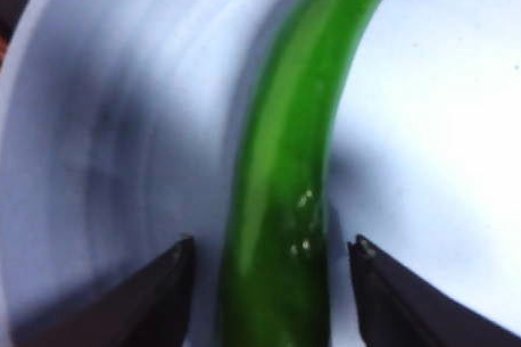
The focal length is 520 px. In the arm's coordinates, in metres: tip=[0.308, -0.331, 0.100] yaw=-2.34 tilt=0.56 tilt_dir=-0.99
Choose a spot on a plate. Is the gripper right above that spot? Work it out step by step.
Plate: pixel (493, 160)
Going straight down, the gripper lands at: (273, 254)
Error right in the picture ≈ 0.078 m
Error up in the picture ≈ 0.029 m
Picture right, in the arm's axes = (cos(yaw), sin(yaw)) = (cos(-2.34), sin(-2.34)) = (-0.696, -0.718)
Picture up, in the arm's axes = (-sin(yaw), cos(yaw)) = (0.718, -0.696)
Move = error right × picture right + error up × picture up = 0.078 × (-0.696, -0.718) + 0.029 × (0.718, -0.696) = (-0.033, -0.076) m
Target = tip + move = (0.308, -0.331) + (-0.033, -0.076) = (0.275, -0.407) m
Distance to move = √((-0.033)² + (-0.076)²) = 0.083 m
Lined up (within 0.02 m)? 0.083 ≥ 0.02, so no
